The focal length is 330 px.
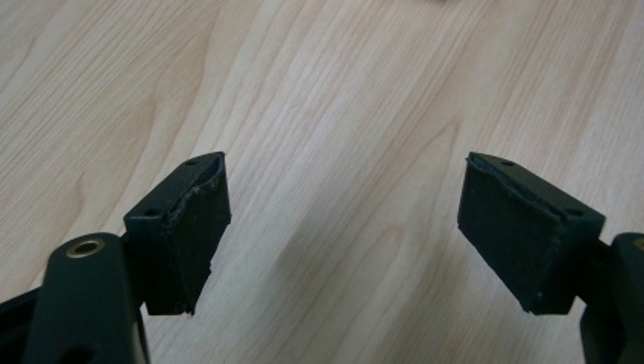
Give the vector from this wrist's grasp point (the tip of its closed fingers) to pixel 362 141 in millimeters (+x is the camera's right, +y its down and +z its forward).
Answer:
(6, -23, 20)

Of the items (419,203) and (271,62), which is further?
(271,62)

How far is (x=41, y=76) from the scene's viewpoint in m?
0.176

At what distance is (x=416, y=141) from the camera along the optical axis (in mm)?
129

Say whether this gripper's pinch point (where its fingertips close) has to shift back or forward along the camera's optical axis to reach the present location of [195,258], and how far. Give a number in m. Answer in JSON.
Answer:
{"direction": "back", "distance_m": 0.036}

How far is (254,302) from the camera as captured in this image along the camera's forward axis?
0.116 metres

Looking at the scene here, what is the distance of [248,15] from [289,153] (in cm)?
8.5

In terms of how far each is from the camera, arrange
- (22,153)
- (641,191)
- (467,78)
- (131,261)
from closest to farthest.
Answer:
(131,261), (641,191), (467,78), (22,153)

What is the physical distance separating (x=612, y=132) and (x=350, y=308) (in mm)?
114

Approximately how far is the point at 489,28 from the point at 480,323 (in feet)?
0.400

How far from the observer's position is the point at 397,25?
152 millimetres

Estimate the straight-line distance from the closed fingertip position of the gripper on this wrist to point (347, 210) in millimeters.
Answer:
12

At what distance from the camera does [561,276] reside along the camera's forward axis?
0.229 feet

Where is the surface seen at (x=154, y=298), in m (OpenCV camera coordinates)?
(-0.036, 0.026, 0.071)

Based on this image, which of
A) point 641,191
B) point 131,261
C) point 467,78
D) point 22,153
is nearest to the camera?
point 131,261

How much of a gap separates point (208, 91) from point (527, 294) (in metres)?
0.144

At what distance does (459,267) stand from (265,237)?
2.74 inches

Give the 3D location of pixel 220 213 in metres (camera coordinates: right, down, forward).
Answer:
(-0.028, 0.009, 0.093)

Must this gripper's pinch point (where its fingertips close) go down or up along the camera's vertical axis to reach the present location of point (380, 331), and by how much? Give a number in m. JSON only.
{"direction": "down", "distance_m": 0.042}

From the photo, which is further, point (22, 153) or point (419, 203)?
point (22, 153)

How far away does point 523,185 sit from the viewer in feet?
0.249

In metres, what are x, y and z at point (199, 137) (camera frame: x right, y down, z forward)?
(-0.053, -0.020, 0.145)

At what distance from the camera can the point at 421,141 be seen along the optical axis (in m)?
0.129

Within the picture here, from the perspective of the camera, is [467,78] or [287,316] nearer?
[287,316]

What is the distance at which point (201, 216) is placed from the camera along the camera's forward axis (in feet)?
0.265

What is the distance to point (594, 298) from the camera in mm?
66

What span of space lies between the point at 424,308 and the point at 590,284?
0.050m
